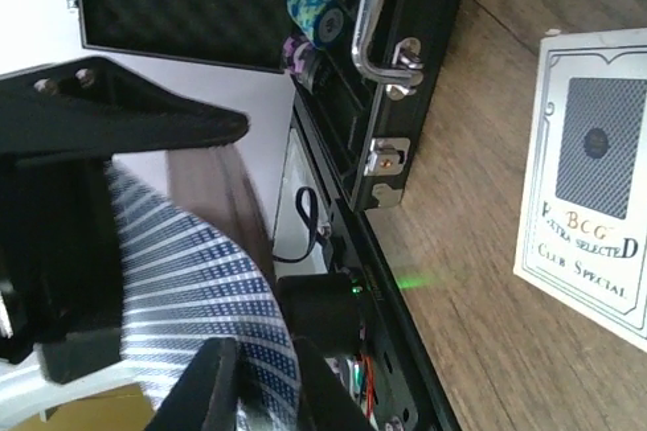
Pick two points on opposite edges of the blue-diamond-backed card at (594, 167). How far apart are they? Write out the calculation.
True size ≈ 8.9 cm
Edges: (594, 33), (594, 320)
Size in the image = 320 - 33 = 287 px
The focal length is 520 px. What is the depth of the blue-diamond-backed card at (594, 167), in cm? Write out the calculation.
Depth = focal length * true size / size in the image = 520 * 8.9 / 287 = 16.1 cm
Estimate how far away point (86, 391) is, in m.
0.386
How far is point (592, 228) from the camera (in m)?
0.159
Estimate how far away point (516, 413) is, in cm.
22.7
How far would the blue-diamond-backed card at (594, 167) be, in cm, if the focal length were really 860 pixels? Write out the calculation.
Depth = focal length * true size / size in the image = 860 * 8.9 / 287 = 26.7 cm
